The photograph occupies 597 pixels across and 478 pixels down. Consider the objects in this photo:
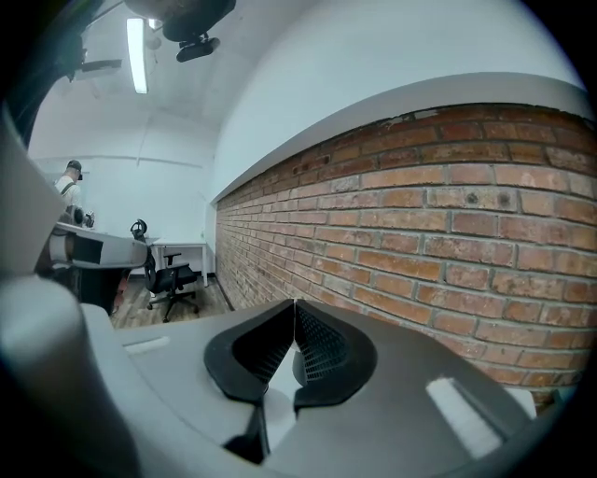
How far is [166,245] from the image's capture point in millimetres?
1618

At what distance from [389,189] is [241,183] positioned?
1.055 m

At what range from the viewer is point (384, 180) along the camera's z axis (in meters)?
0.344

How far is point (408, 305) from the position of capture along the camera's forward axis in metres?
0.284

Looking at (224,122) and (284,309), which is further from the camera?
(224,122)

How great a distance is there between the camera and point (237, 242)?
4.249 ft

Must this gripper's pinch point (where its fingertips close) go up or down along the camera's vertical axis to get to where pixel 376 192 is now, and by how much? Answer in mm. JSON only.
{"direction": "up", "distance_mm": 174}

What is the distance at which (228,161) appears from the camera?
1.213 metres

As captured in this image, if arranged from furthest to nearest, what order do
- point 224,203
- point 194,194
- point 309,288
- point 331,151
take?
point 194,194, point 224,203, point 309,288, point 331,151

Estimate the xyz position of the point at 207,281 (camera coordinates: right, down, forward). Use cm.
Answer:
(-160.8, 84.1, 222.1)

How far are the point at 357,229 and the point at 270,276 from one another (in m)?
0.578

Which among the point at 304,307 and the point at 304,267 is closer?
the point at 304,307

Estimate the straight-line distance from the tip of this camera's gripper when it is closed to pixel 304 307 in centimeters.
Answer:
1.9

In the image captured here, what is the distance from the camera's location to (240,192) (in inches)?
50.23

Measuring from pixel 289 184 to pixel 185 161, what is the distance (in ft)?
8.781

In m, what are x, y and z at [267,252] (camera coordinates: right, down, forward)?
(-0.180, 0.107, 0.838)

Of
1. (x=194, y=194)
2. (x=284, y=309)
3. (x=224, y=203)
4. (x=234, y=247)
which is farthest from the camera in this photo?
(x=194, y=194)

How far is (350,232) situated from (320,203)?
0.168 meters

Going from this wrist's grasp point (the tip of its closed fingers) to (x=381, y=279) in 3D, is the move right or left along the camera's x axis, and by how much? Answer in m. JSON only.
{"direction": "right", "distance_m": 0.243}

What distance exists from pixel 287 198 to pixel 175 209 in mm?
2484

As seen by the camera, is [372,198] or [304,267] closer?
[372,198]

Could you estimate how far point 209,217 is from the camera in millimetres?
2330

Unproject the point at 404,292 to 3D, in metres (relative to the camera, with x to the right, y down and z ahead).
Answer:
(0.278, 0.150, 0.297)

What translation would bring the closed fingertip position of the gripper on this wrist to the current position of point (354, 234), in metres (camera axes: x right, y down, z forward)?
(0.185, -0.053, 0.313)

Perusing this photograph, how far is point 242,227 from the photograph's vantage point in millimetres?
1206

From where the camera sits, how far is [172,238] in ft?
6.444

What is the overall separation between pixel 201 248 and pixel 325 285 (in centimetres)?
245.8
